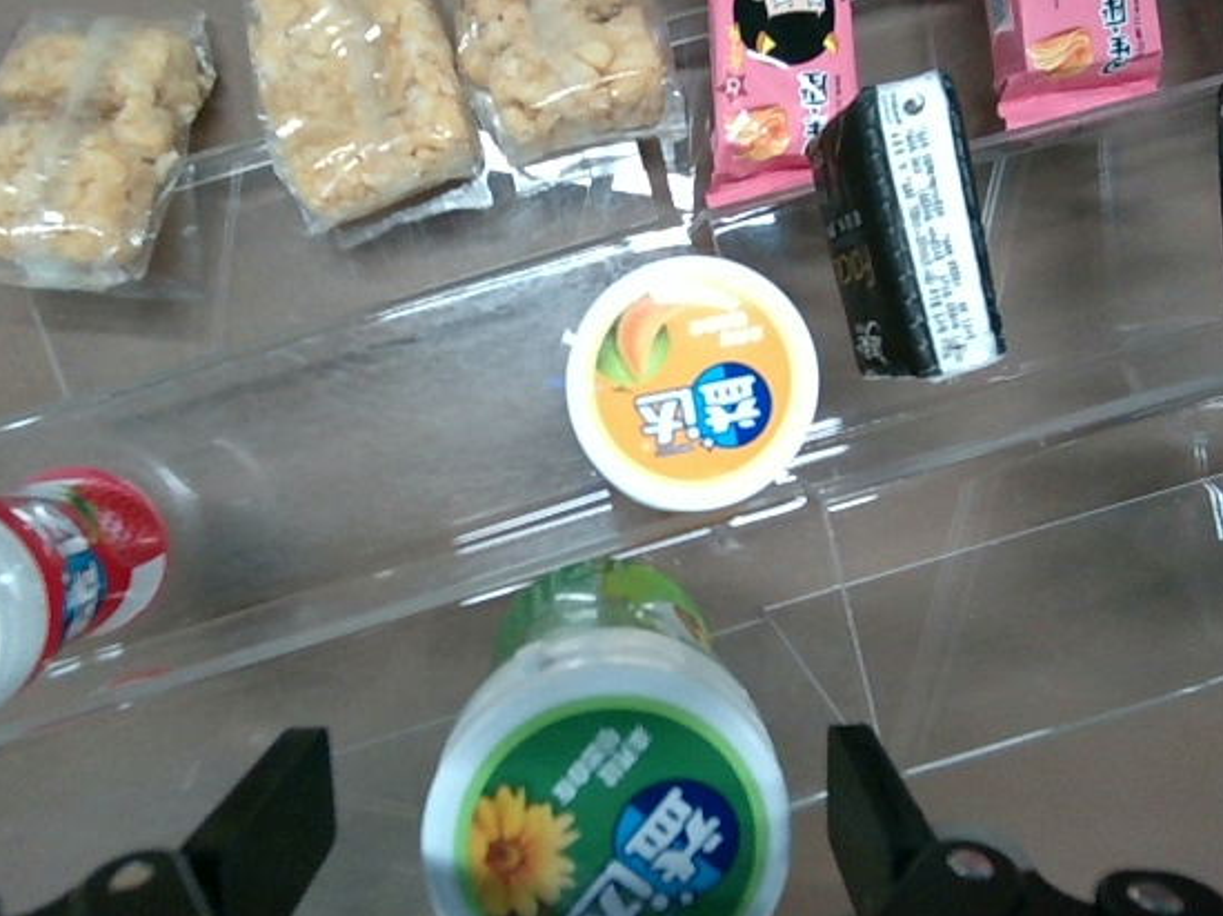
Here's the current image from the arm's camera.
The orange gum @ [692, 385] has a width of 5.4 cm.
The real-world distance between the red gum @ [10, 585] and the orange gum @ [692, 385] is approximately 15.3 cm.
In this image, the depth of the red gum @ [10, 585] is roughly 18.3 cm.
